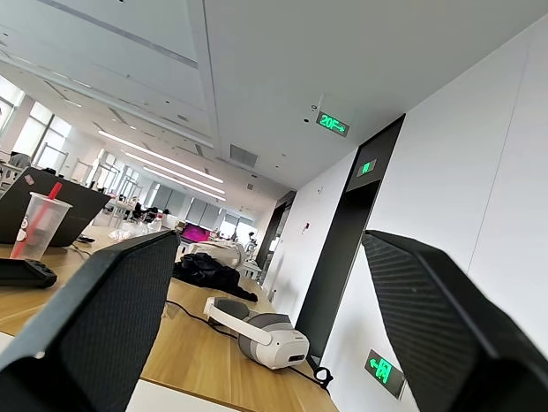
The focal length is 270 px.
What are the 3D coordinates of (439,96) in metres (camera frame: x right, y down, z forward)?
(1.163, -0.761, 1.931)

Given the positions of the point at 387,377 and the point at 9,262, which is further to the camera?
the point at 387,377

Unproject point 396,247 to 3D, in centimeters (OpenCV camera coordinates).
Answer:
(3.6, 1.2, 7.8)

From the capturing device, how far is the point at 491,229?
1141 mm

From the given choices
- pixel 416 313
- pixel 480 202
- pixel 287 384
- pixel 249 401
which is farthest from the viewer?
pixel 480 202

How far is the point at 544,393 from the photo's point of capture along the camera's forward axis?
0.130ft

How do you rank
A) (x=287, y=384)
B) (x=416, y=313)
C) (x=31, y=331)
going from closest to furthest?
(x=31, y=331) < (x=416, y=313) < (x=287, y=384)

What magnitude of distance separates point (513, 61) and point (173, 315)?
1.967m

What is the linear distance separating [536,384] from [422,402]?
1.31 inches

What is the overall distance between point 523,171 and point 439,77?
1076 millimetres

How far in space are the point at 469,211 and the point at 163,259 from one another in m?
1.541

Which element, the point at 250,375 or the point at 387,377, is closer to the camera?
the point at 250,375

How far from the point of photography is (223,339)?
2.071 ft

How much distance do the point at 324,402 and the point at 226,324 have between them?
257 mm

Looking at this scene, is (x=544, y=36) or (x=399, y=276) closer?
(x=399, y=276)

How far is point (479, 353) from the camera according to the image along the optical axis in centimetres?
4.9

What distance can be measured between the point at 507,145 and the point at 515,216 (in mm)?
376

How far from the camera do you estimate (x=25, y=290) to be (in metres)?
0.505

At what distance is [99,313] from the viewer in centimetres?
5.9

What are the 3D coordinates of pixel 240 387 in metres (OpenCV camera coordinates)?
(-0.059, 0.319, 0.454)

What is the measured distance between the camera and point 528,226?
1.005 meters

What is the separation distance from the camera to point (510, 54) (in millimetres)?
1453

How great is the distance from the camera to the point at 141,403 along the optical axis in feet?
1.068
